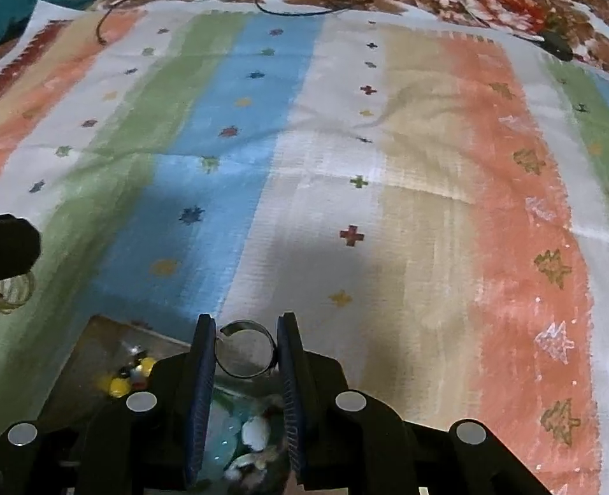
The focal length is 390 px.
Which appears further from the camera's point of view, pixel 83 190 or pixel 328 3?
pixel 328 3

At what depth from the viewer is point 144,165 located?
0.371 meters

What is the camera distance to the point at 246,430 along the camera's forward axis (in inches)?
8.58

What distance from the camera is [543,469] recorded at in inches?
8.20

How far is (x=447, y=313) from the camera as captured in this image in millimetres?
282

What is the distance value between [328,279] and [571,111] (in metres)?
0.456

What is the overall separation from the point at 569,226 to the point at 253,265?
31.2 centimetres

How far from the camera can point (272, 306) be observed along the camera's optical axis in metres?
0.287

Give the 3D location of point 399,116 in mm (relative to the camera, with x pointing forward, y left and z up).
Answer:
(410, -108, 143)

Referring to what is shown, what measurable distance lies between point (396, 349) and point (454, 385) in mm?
51

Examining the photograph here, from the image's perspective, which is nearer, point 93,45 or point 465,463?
point 465,463

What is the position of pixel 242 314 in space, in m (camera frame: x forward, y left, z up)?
(0.283, 0.045, -0.049)

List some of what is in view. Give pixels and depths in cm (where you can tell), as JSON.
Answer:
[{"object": "bedspread", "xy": [413, 214], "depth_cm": 33.3}, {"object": "ring", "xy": [245, 350]}]

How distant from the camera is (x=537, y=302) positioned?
28.7 cm

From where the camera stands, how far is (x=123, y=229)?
1.060 ft

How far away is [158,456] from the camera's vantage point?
0.212ft

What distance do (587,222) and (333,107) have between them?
31.0 centimetres

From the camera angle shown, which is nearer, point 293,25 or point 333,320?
point 333,320
